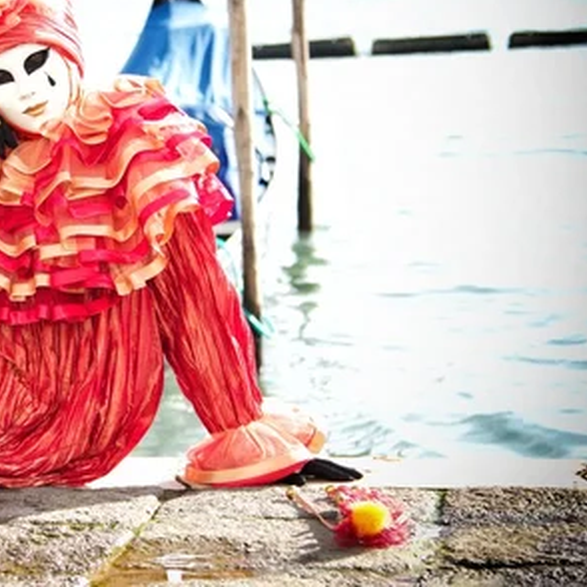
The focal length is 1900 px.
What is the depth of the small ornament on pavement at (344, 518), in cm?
210.9
